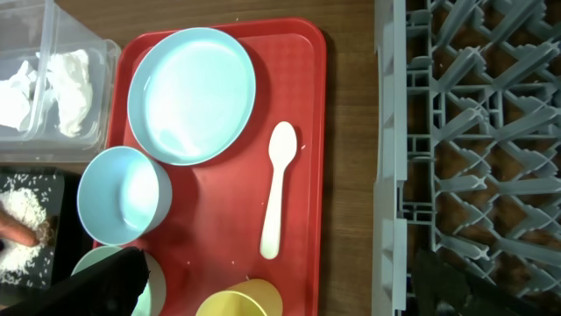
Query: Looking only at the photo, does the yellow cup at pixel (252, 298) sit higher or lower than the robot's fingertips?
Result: Lower.
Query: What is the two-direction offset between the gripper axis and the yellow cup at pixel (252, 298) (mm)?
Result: left by 24, down by 150
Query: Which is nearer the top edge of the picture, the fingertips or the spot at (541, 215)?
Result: The spot at (541, 215).
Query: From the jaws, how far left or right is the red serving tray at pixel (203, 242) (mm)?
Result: left by 93
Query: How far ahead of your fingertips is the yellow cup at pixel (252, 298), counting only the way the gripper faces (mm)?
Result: 107
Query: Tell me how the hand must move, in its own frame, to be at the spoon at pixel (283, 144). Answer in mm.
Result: right by 5, down by 55, forward by 241
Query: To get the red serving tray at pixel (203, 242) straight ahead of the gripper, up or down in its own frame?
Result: down
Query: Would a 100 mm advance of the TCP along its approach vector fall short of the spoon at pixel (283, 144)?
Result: Yes.
